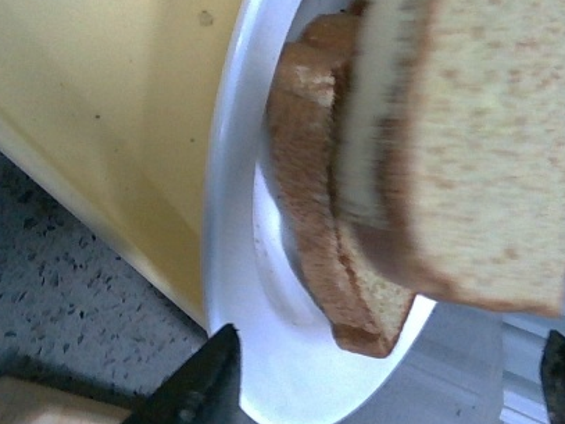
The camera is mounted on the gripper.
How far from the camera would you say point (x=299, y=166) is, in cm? I'd say 12.8cm.
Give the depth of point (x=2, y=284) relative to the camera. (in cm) 11.5cm or so.
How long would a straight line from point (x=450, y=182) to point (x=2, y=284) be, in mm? 95mm
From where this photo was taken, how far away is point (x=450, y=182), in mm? Estimated at 118mm.
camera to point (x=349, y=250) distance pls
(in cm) About 14.7cm.
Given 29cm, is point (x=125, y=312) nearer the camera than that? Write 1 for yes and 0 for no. 1
